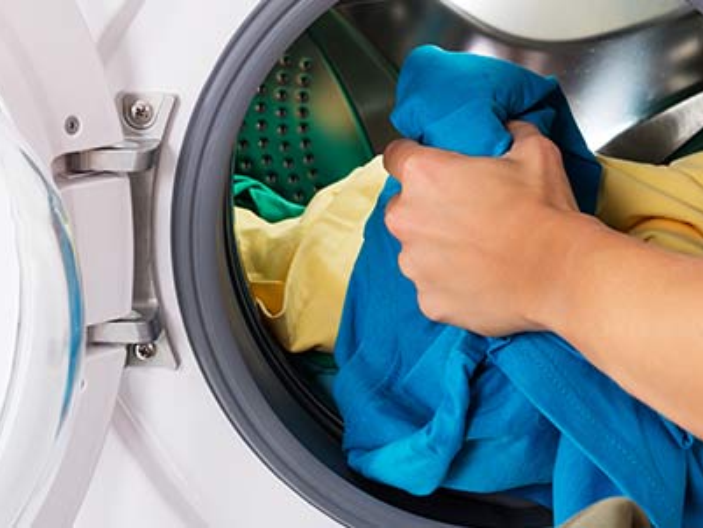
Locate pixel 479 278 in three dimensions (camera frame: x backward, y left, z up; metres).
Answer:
(-0.80, -0.08, -0.01)

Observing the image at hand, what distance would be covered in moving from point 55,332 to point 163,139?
16 cm

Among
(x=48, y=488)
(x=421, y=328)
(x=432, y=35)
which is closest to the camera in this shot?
(x=48, y=488)

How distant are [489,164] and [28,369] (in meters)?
0.31

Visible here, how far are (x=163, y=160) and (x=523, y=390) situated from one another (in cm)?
29

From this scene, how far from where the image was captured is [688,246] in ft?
3.04

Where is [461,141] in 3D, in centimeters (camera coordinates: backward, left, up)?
(-93, -8, 9)

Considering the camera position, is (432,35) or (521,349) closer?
(521,349)

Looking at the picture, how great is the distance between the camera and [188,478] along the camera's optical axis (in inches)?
37.6

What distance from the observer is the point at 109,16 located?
34.0 inches

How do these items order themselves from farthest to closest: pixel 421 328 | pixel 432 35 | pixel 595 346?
pixel 432 35 → pixel 421 328 → pixel 595 346

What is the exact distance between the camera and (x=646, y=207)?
0.96 meters

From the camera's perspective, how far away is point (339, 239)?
1137 mm

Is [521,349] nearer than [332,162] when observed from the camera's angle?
Yes

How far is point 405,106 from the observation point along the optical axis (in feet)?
3.26

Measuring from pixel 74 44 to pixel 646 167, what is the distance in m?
0.45

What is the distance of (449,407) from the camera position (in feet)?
3.07

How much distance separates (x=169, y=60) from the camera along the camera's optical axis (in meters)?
0.87

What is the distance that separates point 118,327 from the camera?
2.94 feet

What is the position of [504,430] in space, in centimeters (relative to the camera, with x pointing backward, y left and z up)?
(-94, -11, -12)

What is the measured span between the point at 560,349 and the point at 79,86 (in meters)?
0.35

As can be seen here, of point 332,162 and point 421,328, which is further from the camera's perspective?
point 332,162

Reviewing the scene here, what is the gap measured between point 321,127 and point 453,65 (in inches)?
11.3
